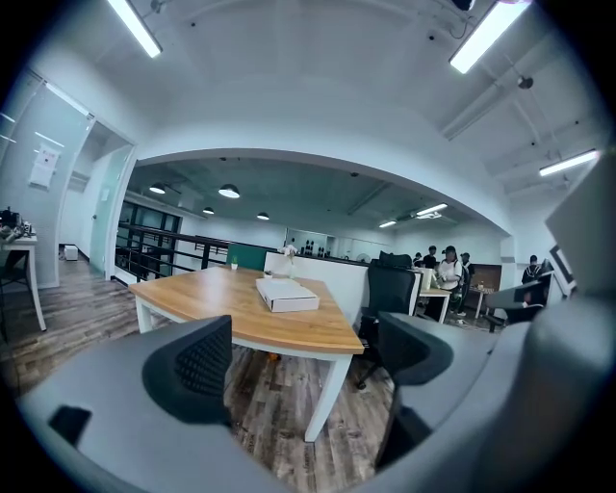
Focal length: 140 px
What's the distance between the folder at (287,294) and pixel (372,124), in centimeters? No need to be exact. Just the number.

227

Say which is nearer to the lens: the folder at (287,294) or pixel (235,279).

folder at (287,294)

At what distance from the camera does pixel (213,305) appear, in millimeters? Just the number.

501

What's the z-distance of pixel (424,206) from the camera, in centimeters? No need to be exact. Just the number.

424

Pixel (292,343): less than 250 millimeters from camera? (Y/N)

N.

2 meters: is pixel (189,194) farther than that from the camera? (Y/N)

Y.

